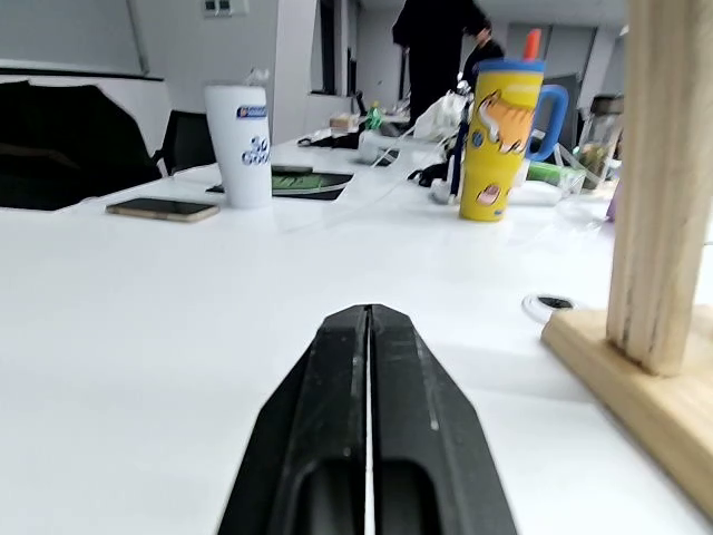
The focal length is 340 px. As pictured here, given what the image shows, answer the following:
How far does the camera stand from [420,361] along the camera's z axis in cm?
6.8

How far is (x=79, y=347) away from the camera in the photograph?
222 mm

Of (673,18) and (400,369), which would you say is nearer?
(400,369)

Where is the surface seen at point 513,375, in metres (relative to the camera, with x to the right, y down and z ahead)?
(0.094, 0.053, 0.213)

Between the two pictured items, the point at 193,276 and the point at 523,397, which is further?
the point at 193,276

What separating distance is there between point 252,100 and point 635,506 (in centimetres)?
55.3

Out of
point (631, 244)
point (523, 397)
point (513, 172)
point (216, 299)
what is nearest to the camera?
point (631, 244)

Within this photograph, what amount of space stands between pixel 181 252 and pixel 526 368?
1.143 ft

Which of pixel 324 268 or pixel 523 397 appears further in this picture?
pixel 324 268

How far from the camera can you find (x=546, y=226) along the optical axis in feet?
1.663

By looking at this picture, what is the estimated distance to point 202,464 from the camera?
15.4 centimetres

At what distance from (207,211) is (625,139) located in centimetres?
47.9

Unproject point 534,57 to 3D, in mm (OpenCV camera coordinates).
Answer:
(220, -303, 436)

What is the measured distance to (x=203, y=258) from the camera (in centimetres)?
35.4

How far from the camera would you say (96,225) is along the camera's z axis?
431mm

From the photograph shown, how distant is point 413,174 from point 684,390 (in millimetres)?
719

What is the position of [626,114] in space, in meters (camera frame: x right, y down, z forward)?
(0.114, -0.077, 0.146)

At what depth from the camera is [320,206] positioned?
565 millimetres

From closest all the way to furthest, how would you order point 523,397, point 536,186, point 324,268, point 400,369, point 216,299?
1. point 400,369
2. point 523,397
3. point 216,299
4. point 324,268
5. point 536,186

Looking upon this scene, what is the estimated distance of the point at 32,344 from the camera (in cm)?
22.3

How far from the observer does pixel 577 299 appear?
30.8 cm

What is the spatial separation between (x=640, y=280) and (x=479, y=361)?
10.0 centimetres

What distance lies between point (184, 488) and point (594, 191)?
0.852 meters
